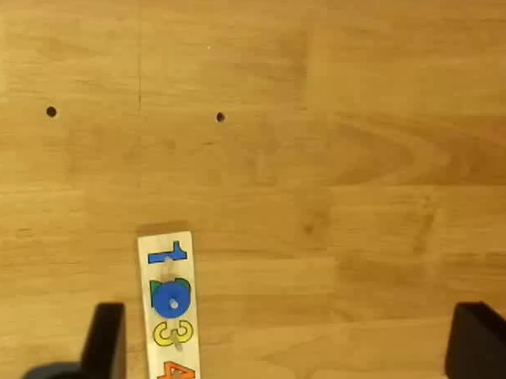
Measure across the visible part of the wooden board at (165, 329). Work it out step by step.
Real span ~ 5.5 cm
Edge pixels: (146, 331), (199, 328)
Apparent span = sqrt((199 - 146)**2 + (331 - 328)**2) = 53 px
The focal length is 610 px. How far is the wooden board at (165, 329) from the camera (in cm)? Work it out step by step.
Depth = focal length * real span / apparent span = 610 * 5.5 / 53 = 63.3 cm
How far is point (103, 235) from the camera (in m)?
0.590
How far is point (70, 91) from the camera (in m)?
0.552
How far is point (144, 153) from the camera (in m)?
0.580
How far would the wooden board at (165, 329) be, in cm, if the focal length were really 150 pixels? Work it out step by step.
Depth = focal length * real span / apparent span = 150 * 5.5 / 53 = 15.6 cm
